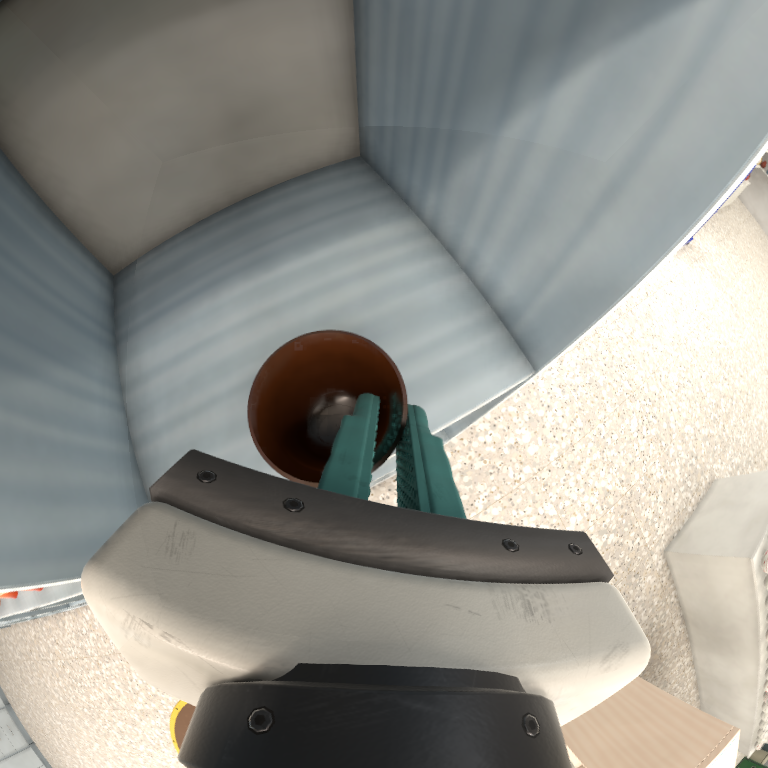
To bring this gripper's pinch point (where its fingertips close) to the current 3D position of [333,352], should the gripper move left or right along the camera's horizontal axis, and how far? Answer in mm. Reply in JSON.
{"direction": "left", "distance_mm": 31}

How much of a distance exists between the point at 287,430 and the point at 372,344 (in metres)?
0.075

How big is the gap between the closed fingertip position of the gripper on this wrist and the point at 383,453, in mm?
31

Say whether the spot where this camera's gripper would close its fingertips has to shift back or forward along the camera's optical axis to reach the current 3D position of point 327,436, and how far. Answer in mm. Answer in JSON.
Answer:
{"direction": "forward", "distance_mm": 28}

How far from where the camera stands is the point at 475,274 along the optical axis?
286mm

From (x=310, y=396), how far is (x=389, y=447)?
79 millimetres

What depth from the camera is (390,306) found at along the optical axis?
28.7 cm

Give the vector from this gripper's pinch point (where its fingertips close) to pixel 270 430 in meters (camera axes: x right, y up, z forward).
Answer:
(-0.064, -0.006, -0.014)

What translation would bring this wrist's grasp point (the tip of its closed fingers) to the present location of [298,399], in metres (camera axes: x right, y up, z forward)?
(-0.057, 0.010, 0.021)

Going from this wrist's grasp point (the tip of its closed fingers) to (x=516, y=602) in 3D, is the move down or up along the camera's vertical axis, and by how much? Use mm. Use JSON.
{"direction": "down", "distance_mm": 21}

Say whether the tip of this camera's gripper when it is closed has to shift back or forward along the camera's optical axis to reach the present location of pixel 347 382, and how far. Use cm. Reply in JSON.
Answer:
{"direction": "forward", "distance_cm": 2.8}

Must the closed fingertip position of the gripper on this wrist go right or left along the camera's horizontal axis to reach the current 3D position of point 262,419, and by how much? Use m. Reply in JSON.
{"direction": "left", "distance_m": 0.068}

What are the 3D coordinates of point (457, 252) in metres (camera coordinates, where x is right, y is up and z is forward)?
(0.071, 0.127, 0.294)

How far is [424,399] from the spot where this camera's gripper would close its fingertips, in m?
0.082

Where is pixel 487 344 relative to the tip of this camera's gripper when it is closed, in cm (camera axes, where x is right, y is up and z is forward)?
(8.9, 5.4, 9.2)

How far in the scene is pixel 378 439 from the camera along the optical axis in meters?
0.191

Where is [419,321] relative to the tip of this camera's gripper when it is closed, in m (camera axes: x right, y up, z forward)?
(0.029, 0.074, 0.098)

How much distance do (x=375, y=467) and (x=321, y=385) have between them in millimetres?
80

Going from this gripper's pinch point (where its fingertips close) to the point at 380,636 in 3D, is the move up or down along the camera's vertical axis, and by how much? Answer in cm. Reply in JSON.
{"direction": "down", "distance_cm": 1.8}

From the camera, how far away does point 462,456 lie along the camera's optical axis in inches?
56.60
